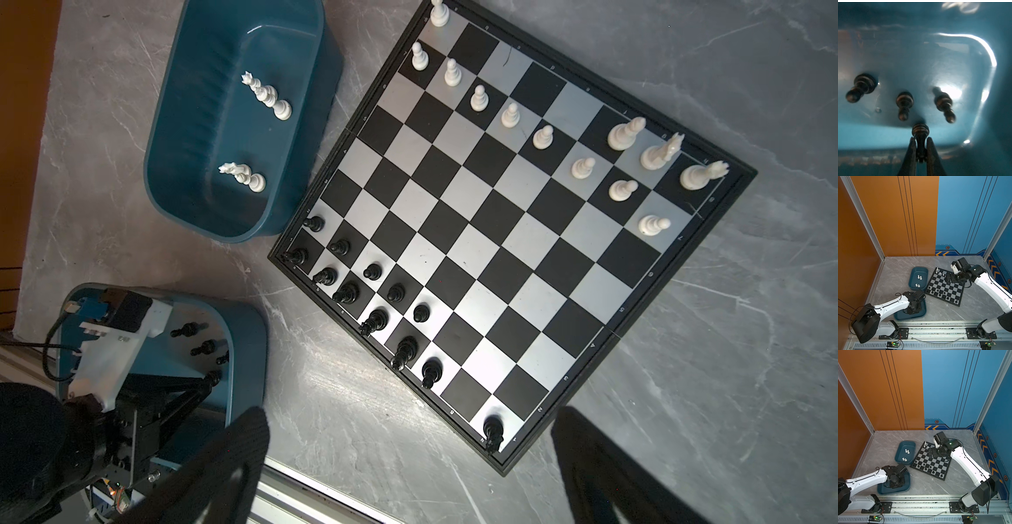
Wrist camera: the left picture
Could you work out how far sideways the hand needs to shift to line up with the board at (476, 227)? right by 6.6 centimeters
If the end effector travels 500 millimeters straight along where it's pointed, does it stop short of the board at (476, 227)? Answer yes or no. no
